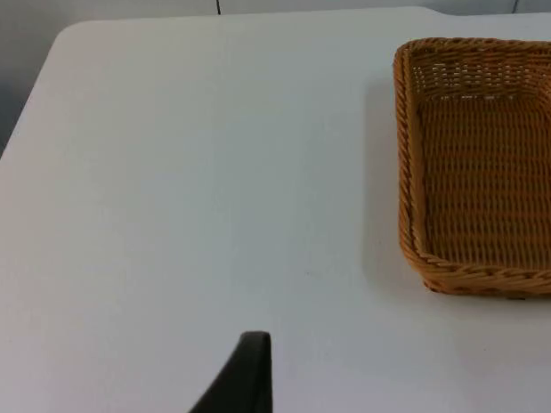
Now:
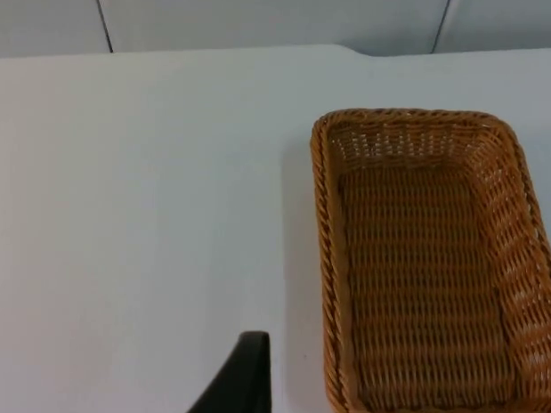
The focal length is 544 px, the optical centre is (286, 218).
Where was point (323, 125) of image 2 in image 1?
[405, 48]
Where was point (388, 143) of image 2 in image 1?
[466, 72]
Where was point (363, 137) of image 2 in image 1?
[442, 66]
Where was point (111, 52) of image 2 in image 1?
[219, 13]
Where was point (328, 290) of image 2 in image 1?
[405, 171]
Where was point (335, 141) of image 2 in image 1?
[415, 68]
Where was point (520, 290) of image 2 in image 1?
out of view
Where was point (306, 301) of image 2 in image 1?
[384, 200]
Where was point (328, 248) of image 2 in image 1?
[405, 140]
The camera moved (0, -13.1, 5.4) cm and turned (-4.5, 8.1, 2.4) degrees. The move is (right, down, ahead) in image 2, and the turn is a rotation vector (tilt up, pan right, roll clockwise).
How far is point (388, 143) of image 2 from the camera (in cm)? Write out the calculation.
Same point in image 1: (466, 72)
Lens distortion: small
Without the rotation = (466, 72) rotated by (4.5, -8.1, -2.4) degrees = (380, 25)
Disparity in y = 25 - 143 = -118 px
Pixels from centre = 25 - 218 = -193 px
Depth = (focal length * move down - pixels from centre * move ahead) / disparity = (544 * (-13.1) - (-193) * 5.4) / (-118) = (-7126.4 - (-1042.2)) / (-118) = -6084.2 / (-118) = 51.6 cm
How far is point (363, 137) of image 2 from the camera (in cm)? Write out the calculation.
Same point in image 1: (442, 66)
Lens distortion: small
Without the rotation = (442, 66) rotated by (4.5, -8.1, -2.4) degrees = (357, 19)
Disparity in y = 19 - 137 = -118 px
Pixels from centre = 19 - 218 = -199 px
Depth = (focal length * move down - pixels from centre * move ahead) / disparity = (544 * (-13.1) - (-199) * 5.4) / (-118) = (-7126.4 - (-1074.6)) / (-118) = -6051.8 / (-118) = 51.3 cm
